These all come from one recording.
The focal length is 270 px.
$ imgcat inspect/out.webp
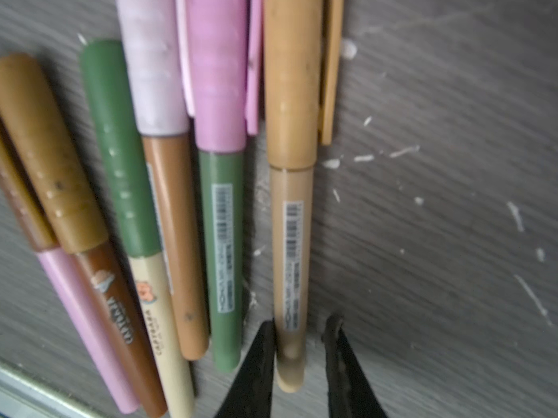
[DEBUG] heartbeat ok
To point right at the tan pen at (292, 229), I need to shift 0.2 cm to the left and 4.4 cm up.
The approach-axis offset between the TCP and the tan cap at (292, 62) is 0.6 cm.
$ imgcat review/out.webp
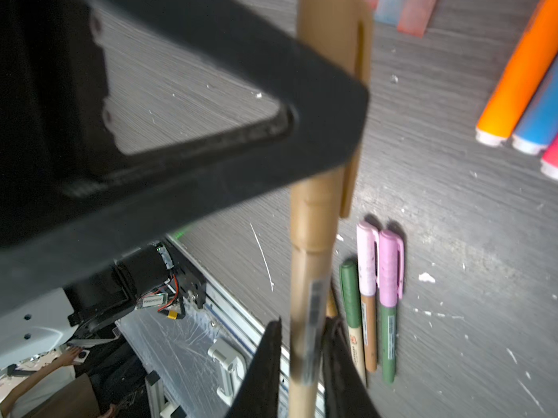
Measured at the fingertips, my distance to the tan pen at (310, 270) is 3.2 cm.
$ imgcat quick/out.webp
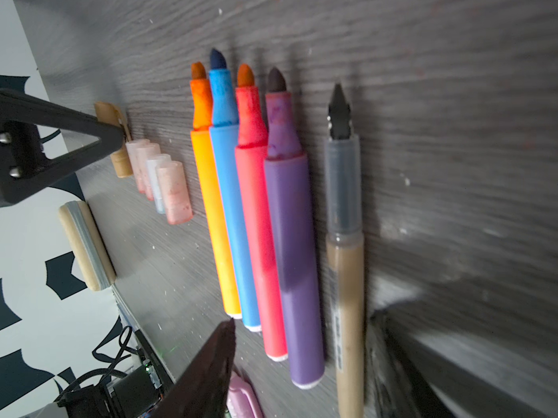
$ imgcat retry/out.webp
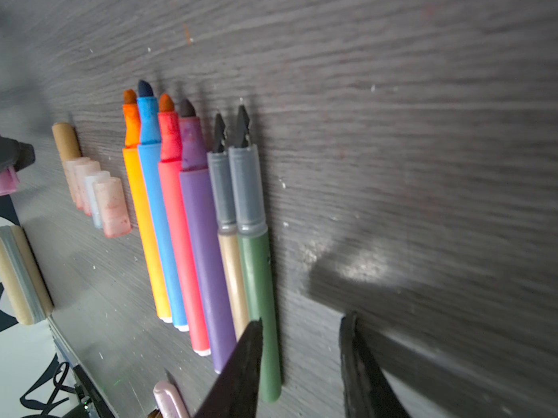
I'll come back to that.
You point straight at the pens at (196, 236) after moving 4.4 cm to the left and 1.7 cm up.
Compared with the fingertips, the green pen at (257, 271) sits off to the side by 1.6 cm to the left.
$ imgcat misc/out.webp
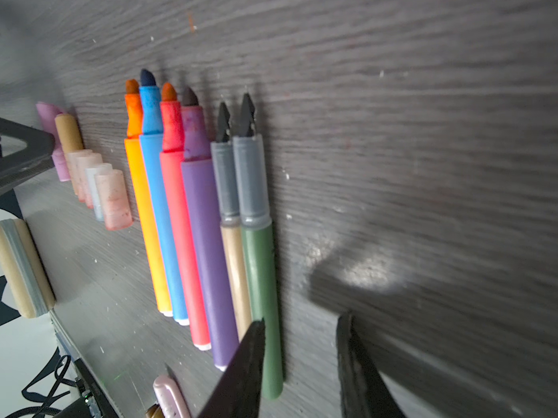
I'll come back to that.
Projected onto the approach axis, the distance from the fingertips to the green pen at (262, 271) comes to 1.4 cm.
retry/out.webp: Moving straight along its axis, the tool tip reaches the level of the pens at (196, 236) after 3.0 cm.
